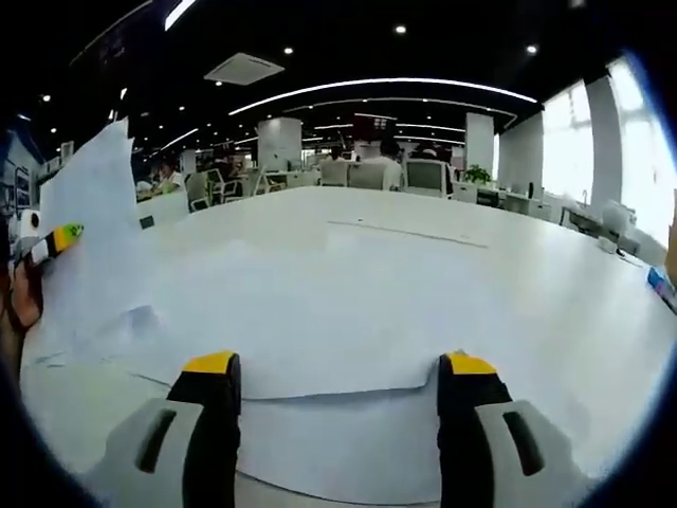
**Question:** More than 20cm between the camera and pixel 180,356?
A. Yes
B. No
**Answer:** B. No

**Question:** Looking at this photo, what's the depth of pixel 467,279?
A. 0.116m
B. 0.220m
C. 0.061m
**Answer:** B. 0.220m

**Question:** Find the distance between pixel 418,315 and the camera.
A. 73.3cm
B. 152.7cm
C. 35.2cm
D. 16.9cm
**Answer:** D. 16.9cm

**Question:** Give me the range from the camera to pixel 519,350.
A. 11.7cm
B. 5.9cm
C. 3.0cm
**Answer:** A. 11.7cm

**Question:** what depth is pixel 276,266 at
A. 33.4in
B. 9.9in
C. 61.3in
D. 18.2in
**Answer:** B. 9.9in

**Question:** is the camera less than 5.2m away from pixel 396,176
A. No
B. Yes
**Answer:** B. Yes

